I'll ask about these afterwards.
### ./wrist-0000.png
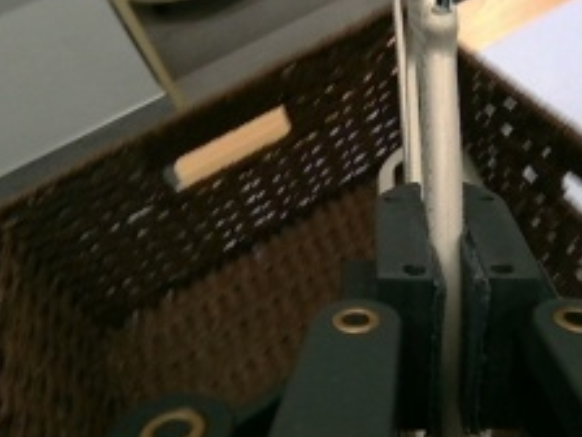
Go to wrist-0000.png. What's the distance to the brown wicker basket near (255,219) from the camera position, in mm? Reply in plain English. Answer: Measured from the camera, the brown wicker basket near (255,219) is 384 mm away.
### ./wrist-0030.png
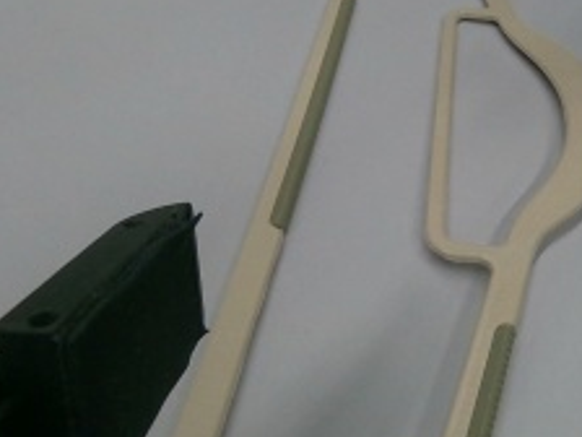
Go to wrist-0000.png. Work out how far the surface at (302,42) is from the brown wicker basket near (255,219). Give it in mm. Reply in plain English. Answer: In the real scene, the surface at (302,42) and the brown wicker basket near (255,219) are separated by 1324 mm, point to point.
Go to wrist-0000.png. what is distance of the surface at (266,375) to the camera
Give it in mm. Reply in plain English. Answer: Seen from the camera, the surface at (266,375) lies at a depth of 330 mm.
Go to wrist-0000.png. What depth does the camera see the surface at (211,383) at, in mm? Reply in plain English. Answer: The surface at (211,383) has a depth from the camera of 338 mm.
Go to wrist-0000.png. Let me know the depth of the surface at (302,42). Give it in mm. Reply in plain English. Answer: The camera is separated from the surface at (302,42) by 1608 mm.
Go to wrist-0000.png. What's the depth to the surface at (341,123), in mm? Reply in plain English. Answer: The z-distance from the camera to the surface at (341,123) is 365 mm.
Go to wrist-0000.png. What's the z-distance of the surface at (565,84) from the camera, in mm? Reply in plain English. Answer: The scene depth at the surface at (565,84) is 409 mm.
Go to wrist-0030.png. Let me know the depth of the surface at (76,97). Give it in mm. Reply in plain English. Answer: From where the picture was taken, the surface at (76,97) is about 238 mm away.
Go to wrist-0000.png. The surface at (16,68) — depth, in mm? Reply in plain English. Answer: The picture puts the surface at (16,68) at a depth of 1326 mm.
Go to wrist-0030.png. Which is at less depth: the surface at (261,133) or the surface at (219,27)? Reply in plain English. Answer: Depth-wise, of the surface at (261,133) and the surface at (219,27), the nearer is the surface at (261,133).
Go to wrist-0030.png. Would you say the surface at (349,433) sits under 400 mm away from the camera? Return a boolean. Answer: true
